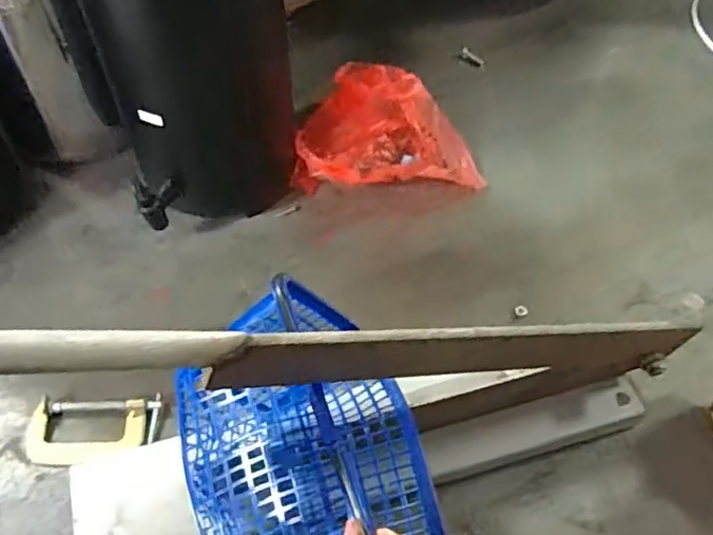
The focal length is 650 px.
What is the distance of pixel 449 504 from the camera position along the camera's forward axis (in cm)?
67.0

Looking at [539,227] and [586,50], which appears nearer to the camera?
[539,227]

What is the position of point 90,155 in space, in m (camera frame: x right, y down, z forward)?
(-0.399, -0.167, 0.974)

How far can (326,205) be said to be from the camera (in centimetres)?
92.5

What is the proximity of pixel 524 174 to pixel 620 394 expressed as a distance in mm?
375

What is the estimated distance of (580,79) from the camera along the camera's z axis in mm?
1119

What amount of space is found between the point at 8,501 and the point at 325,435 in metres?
0.354

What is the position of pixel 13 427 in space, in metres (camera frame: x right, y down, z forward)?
(-0.384, 0.179, 0.712)

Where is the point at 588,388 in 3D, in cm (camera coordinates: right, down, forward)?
(25.1, 13.2, 70.5)

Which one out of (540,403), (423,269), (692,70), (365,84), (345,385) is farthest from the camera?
(692,70)

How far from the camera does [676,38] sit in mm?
1173

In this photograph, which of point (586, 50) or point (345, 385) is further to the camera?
point (586, 50)

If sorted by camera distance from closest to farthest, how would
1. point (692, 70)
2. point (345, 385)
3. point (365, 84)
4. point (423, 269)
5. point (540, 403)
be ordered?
point (345, 385) → point (540, 403) → point (423, 269) → point (365, 84) → point (692, 70)

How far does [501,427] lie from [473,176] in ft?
1.310

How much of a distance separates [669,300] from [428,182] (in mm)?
352

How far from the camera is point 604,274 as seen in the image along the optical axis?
84.4cm

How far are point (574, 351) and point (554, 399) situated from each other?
108mm

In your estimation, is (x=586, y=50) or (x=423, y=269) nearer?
(x=423, y=269)

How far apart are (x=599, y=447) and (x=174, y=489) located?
0.452m

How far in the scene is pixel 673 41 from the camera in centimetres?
117.1

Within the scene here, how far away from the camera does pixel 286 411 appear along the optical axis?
1.958ft

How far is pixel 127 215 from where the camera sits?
894 millimetres

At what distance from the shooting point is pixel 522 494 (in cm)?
67.7
